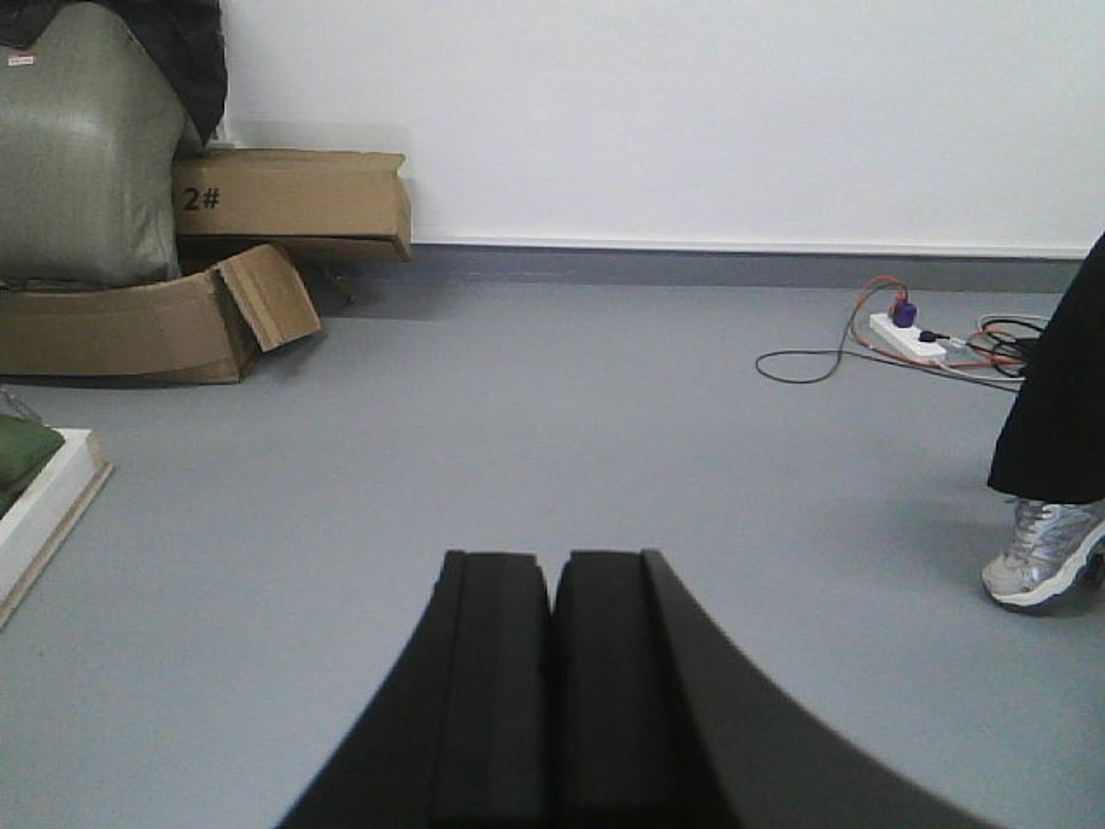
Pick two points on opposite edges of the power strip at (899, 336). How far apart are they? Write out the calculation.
Real span ≈ 19.8 cm
Edge pixels: (871, 322), (943, 358)
Span in pixels = sqrt((943 - 871)^2 + (358 - 322)^2) = 80 px
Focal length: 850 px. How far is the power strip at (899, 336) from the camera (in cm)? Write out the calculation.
Depth = focal length * real span / span in pixels = 850 * 19.8 / 80 = 210.4 cm
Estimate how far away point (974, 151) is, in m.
2.165
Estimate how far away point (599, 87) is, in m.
2.094
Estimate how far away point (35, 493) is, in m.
1.420
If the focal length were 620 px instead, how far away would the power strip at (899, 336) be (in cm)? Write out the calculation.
Depth = focal length * real span / span in pixels = 620 * 19.8 / 80 = 153.4 cm
